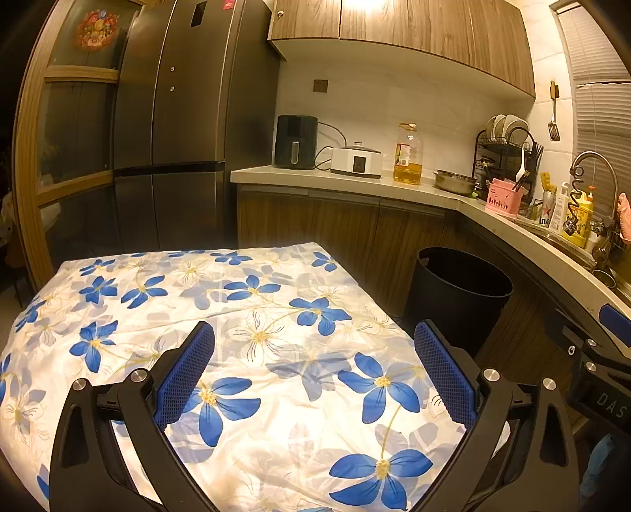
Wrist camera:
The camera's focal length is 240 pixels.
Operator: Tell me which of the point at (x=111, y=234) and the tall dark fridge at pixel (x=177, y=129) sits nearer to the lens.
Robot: The tall dark fridge at pixel (x=177, y=129) is closest.
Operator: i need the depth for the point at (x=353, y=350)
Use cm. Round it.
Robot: Estimated at 31 centimetres.
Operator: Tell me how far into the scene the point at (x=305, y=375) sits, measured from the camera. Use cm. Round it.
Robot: Close to 27 centimetres.
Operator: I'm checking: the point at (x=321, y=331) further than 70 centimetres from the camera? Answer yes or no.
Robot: no
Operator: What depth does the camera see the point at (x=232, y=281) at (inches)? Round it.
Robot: The depth is 17 inches.
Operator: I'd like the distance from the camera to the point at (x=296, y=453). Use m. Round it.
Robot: I'd estimate 0.18 metres.
